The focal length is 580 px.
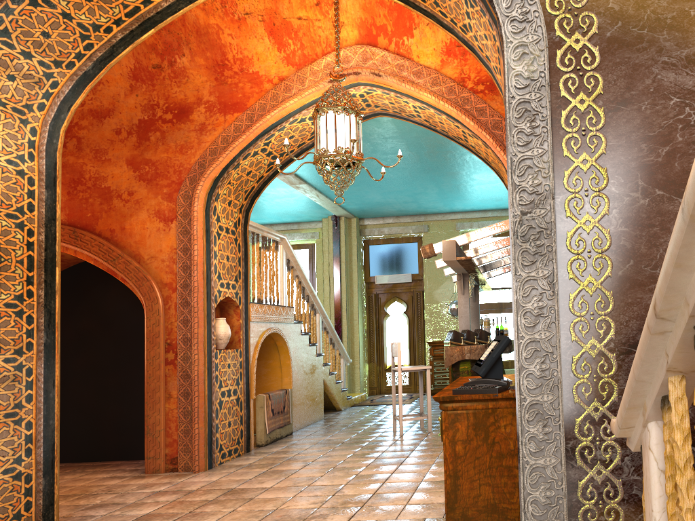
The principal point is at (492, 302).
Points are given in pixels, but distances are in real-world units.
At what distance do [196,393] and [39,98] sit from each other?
334 centimetres

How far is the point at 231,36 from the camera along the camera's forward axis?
646 cm

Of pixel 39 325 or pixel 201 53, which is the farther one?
pixel 201 53

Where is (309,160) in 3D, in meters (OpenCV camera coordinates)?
(-3.02, -2.37, 9.68)

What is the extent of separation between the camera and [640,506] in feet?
10.2

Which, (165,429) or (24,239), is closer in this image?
(24,239)

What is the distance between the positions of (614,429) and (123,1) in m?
4.63

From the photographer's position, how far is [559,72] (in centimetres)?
326

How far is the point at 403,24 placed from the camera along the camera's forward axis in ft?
20.9

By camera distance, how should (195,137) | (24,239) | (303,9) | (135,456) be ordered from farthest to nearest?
1. (135,456)
2. (195,137)
3. (303,9)
4. (24,239)

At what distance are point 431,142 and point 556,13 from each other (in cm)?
605

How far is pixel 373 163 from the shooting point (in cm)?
1005

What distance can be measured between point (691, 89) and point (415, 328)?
1172cm

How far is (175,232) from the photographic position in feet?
21.9

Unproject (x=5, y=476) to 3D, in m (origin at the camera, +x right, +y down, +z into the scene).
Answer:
(-3.33, 1.22, 4.03)

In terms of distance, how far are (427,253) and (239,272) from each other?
2434 mm

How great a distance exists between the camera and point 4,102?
4090mm

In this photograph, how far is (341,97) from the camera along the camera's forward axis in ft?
18.1

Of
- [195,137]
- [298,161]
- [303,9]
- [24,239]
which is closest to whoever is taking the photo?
[24,239]

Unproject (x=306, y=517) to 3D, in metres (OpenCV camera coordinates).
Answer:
(-1.40, 1.70, 4.57)

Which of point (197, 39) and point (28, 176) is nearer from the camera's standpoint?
point (28, 176)

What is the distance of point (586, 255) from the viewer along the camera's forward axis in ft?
10.5

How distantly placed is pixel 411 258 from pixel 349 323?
220cm
